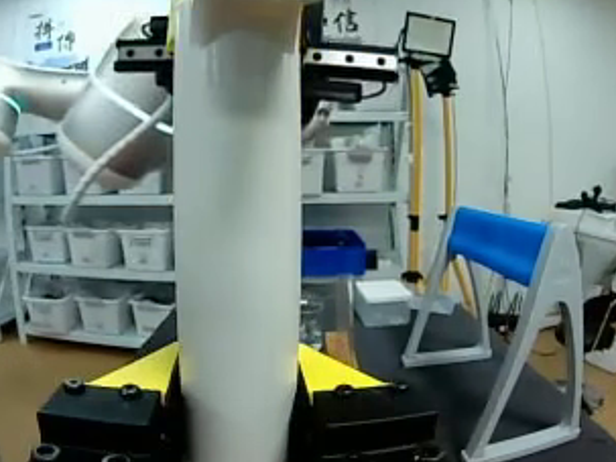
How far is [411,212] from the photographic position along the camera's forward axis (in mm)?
2126

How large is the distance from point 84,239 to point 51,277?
2.122 feet

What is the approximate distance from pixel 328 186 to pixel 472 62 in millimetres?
1429

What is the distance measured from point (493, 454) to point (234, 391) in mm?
453

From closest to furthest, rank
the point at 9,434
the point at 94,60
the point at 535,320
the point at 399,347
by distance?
the point at 535,320
the point at 399,347
the point at 9,434
the point at 94,60

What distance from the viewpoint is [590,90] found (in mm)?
2695

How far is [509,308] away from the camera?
2.808m

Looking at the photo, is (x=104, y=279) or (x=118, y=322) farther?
(x=104, y=279)

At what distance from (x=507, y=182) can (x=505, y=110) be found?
49.1cm

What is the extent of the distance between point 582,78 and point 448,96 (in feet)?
4.930

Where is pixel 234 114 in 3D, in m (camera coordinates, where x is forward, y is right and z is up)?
(0.108, -0.019, 0.030)

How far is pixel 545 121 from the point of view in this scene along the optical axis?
8.903 feet

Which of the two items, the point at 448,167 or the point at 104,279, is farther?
the point at 104,279

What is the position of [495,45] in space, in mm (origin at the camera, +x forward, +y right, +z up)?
(2633, 1372, 1251)

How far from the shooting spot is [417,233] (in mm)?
2123

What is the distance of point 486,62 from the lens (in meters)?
2.644

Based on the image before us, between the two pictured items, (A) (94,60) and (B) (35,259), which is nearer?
(B) (35,259)

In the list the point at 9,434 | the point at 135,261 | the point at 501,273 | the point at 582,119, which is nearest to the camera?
the point at 501,273

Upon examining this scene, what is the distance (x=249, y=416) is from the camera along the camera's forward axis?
0.097m

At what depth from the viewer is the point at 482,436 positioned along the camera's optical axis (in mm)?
406

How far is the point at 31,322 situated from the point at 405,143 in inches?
101.11

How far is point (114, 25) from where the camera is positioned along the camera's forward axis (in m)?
2.506

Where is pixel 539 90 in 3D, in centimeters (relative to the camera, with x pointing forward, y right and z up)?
(268.5, 173.0, 95.7)
